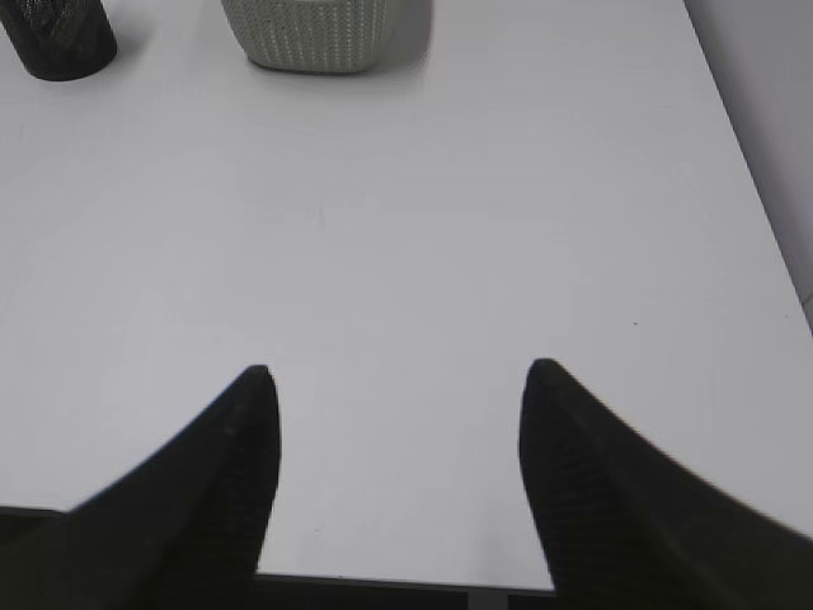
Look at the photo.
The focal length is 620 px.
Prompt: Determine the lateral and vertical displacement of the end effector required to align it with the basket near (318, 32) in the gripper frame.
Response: left: 2.3 inches / up: 1.9 inches

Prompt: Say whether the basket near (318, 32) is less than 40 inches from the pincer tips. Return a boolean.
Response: true

